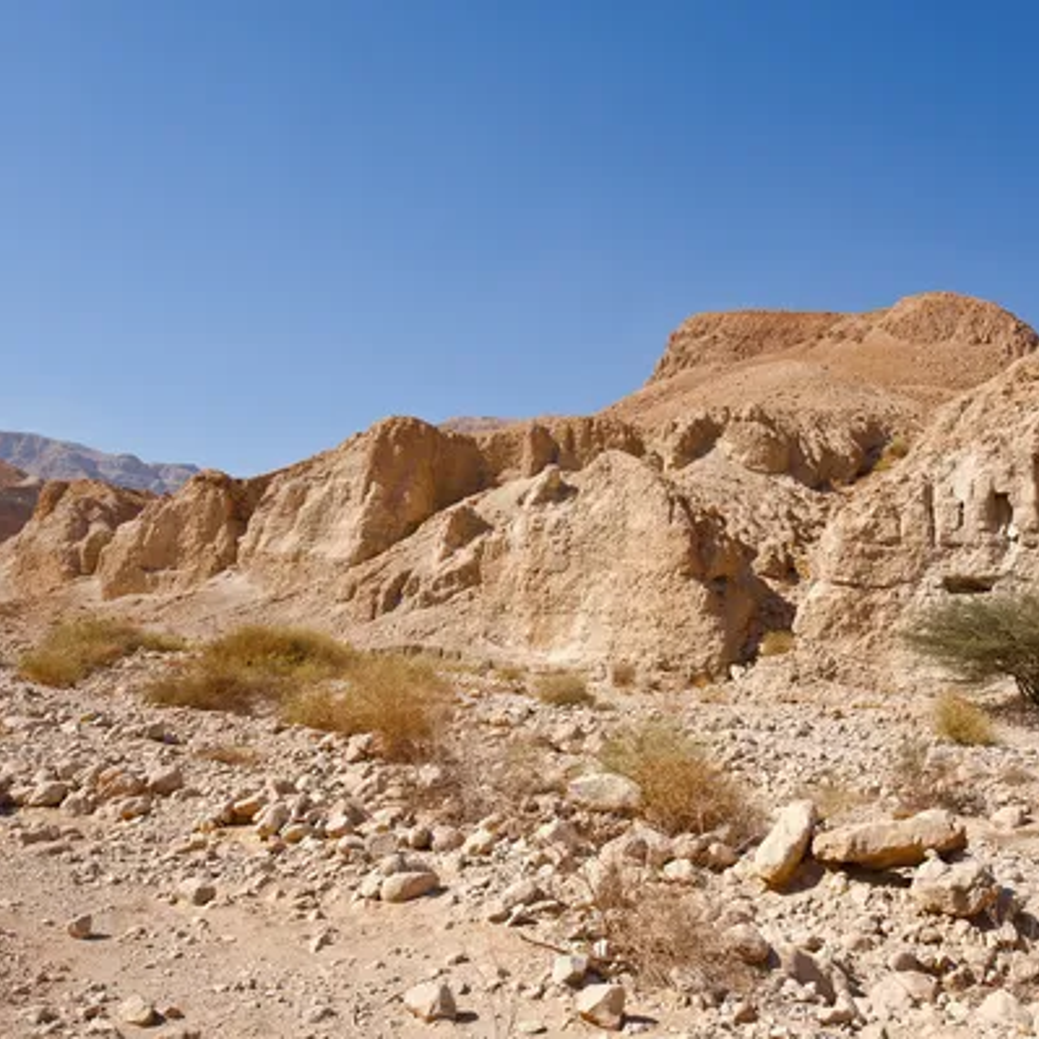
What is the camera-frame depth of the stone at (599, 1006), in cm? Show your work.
Opposite edges: (572, 1006), (626, 1006)
Physical size across the line of sight ≈ 22.4 cm
Apparent size = 626 - 572 = 54 px
Focal length ≈ 950 px
Distance = focal length * physical size / apparent size = 950 * 22.4 / 54 = 394.1 cm
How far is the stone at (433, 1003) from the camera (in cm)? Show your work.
Opposite edges: (402, 1000), (456, 1000)
Physical size across the line of sight ≈ 22.6 cm
Apparent size = 456 - 402 = 54 px
Distance = focal length * physical size / apparent size = 950 * 22.6 / 54 = 397.6 cm
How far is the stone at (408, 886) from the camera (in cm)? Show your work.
Opposite edges: (378, 893), (438, 878)
Physical size across the line of sight ≈ 34.6 cm
Apparent size = sqrt((438 - 378)^2 + (893 - 878)^2) = 62 px
Distance = focal length * physical size / apparent size = 950 * 34.6 / 62 = 530.2 cm
